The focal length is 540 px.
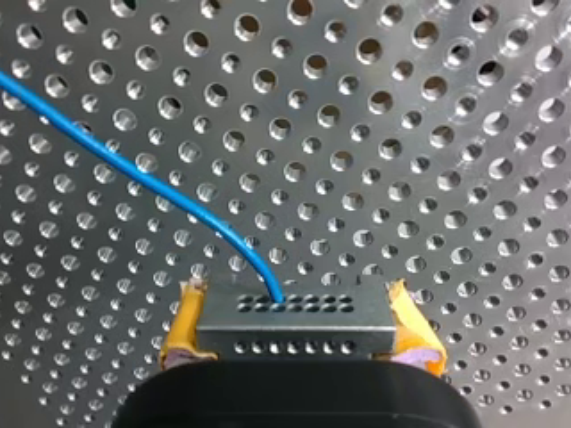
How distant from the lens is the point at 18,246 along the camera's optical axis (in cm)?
26.0

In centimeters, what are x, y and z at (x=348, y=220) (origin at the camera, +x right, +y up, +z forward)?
(2.8, -0.3, 23.7)

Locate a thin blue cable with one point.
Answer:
(90, 141)

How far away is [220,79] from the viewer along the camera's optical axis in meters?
0.207

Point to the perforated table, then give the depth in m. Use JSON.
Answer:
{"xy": [477, 161], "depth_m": 0.217}

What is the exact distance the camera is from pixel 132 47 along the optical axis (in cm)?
20.4

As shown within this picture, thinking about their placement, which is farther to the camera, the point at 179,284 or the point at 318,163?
the point at 179,284

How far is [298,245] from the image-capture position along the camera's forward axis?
0.806ft

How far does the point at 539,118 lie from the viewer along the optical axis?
0.206 m

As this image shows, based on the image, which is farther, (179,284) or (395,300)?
(179,284)

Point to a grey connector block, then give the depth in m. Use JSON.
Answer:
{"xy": [297, 312], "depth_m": 0.113}

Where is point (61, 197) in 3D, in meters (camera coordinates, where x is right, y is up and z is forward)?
(-0.101, 0.008, 0.242)

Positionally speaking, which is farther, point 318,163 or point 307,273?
point 307,273

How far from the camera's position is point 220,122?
21.7cm

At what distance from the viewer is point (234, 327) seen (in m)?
0.109

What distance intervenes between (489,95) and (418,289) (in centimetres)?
9.6

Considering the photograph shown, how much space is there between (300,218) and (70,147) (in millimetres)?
103

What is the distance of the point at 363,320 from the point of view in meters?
0.110

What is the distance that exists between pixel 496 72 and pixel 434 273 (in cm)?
9.5
